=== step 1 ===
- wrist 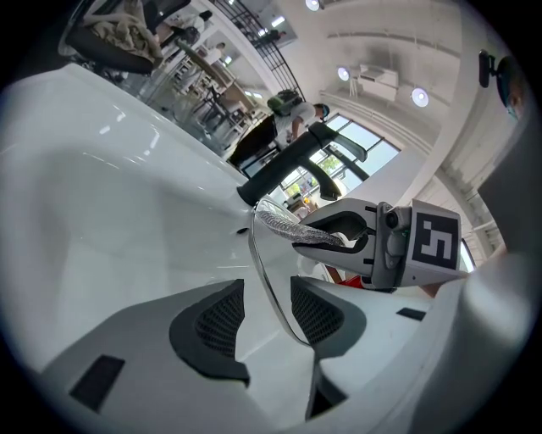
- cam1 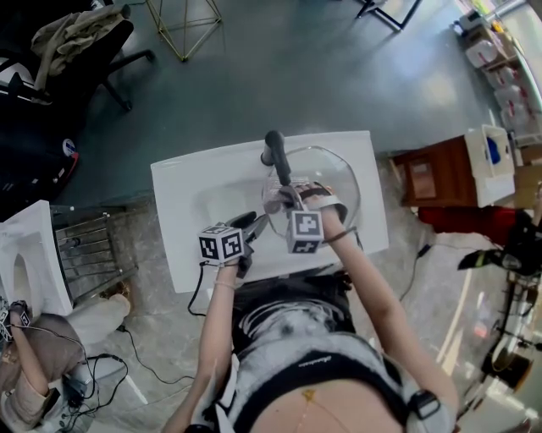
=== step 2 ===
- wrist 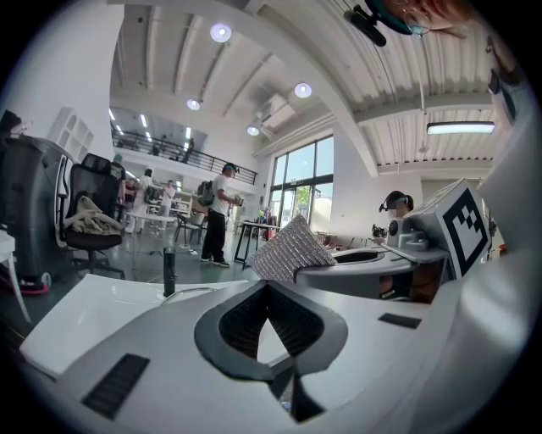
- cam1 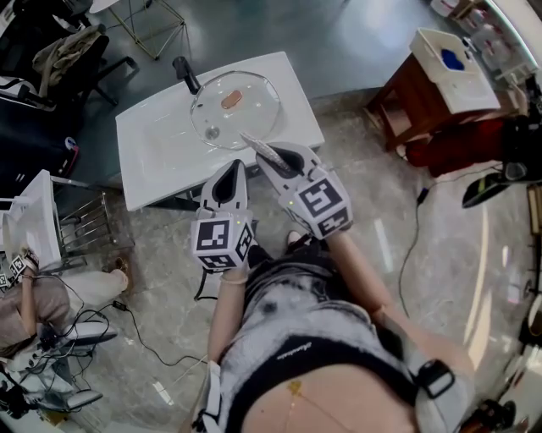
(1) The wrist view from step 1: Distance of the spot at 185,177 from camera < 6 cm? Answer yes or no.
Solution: no
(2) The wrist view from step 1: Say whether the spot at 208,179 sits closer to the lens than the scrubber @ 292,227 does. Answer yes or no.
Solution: no
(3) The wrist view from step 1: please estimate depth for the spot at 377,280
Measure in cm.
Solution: 11.1
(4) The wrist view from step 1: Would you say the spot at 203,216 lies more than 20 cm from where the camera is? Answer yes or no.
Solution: no
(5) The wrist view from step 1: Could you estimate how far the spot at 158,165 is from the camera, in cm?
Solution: 10.1
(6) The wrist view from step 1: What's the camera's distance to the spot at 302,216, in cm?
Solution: 311.2
